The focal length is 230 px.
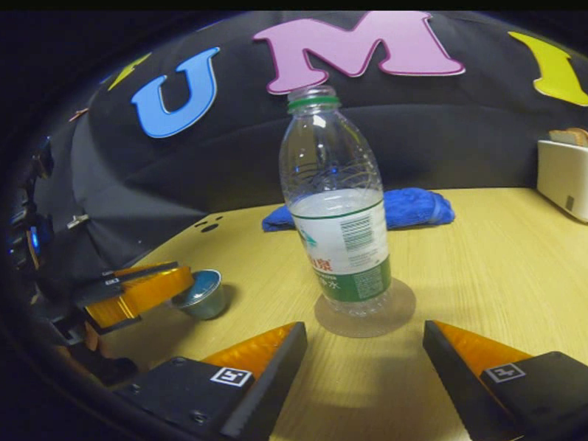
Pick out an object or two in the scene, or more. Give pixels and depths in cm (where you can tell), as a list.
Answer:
- coaster [398, 312]: 16.4 cm
- blue towel [404, 207]
- toaster [585, 181]
- table [552, 281]

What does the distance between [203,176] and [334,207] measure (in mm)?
646

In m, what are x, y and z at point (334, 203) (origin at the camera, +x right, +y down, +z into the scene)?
(0.023, -0.011, 0.130)

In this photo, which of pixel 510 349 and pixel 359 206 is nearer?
pixel 510 349

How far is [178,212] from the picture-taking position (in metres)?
0.691

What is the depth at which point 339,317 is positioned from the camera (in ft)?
0.592

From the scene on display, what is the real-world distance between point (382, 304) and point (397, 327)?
0.091 feet

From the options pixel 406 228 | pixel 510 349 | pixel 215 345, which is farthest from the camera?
pixel 406 228

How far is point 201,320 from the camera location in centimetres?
23.3

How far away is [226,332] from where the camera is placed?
8.08 inches

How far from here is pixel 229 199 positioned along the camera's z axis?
71.4 cm

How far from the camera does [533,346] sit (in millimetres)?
59

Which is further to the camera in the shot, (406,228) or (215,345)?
(406,228)

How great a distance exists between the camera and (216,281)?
23.8cm

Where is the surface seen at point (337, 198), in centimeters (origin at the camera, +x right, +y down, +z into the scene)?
(2.5, -1.5, 12.9)

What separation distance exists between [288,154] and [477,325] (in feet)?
0.678

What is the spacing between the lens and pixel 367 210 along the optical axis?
132 millimetres

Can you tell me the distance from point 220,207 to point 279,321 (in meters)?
0.604
